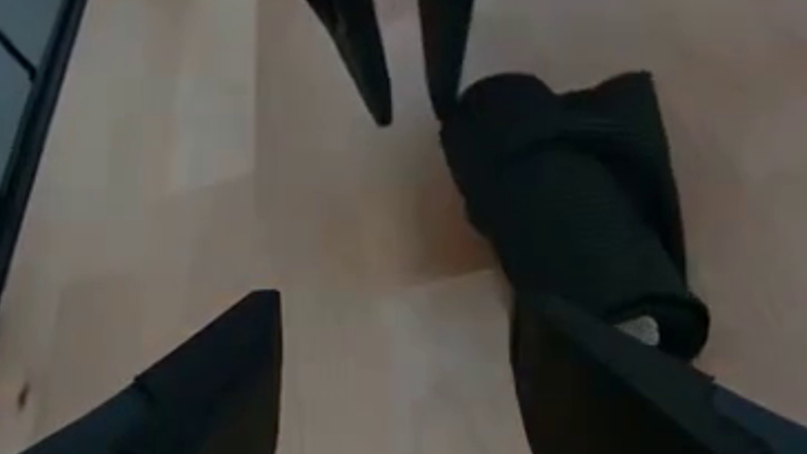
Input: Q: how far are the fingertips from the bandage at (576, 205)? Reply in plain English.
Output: About 4.5 inches from the bandage at (576, 205).
